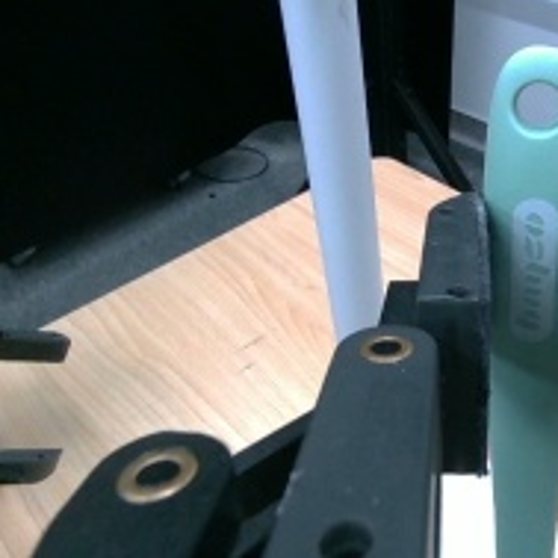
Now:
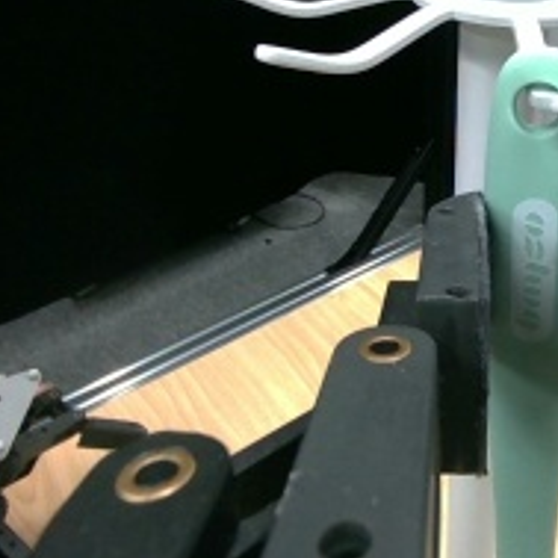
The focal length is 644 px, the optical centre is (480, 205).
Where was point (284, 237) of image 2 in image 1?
[229, 190]
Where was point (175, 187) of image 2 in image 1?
[106, 144]
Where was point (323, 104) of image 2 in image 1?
[255, 51]
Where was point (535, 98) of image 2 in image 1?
moved
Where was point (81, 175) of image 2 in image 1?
[1, 135]
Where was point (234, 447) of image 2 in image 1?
[169, 359]
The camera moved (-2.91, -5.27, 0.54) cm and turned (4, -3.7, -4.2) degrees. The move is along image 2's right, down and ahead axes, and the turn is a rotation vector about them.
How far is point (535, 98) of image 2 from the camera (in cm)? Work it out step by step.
Match in image 1: it moved, so can't triangulate
Depth by eye ~ 9.1 cm
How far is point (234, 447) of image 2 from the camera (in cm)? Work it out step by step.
Match in image 1: (169, 359)
Lens distortion: small
Without the rotation = (169, 359) rotated by (-4, 3.7, 4.2) degrees = (202, 380)
Disparity in y = 380 - 447 = -67 px
Pixels from centre = 380 - 205 = 175 px
Depth = (focal length * move down - pixels from centre * move ahead) / disparity = (644 * (-5.27) - 175 * 0.54) / (-67) = (-3393.88 - 94.5) / (-67) = -3488.38 / (-67) = 52.1 cm
